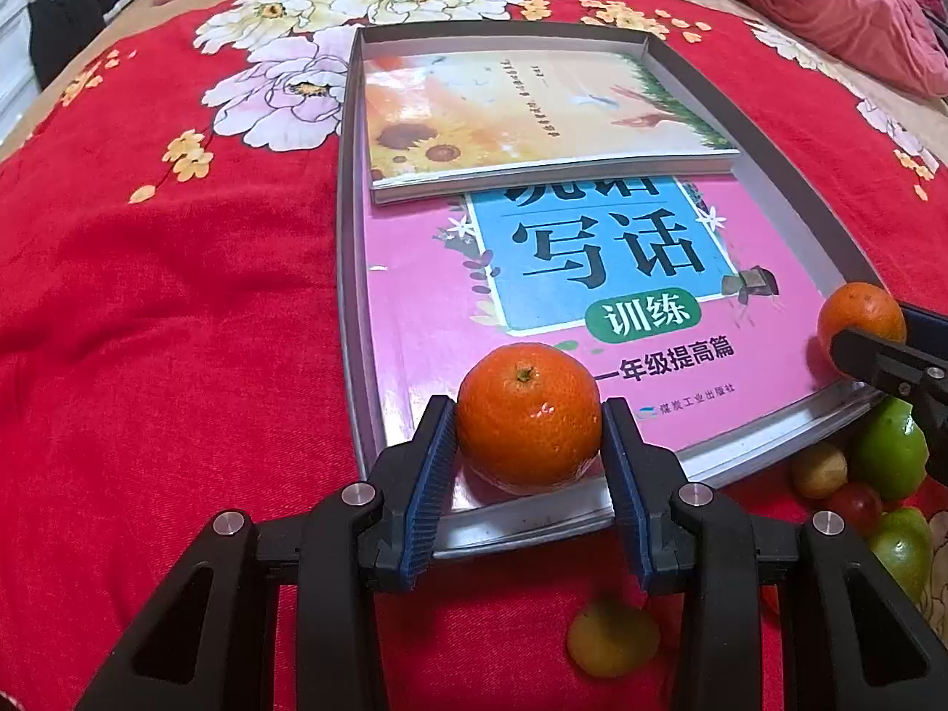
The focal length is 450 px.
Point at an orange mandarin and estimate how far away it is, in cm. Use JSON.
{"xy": [528, 414], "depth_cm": 10.0}
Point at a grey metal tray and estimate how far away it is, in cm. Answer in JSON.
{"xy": [345, 203], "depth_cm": 15.1}
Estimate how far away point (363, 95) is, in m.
0.225
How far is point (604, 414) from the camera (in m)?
0.108
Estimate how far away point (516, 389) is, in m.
0.102
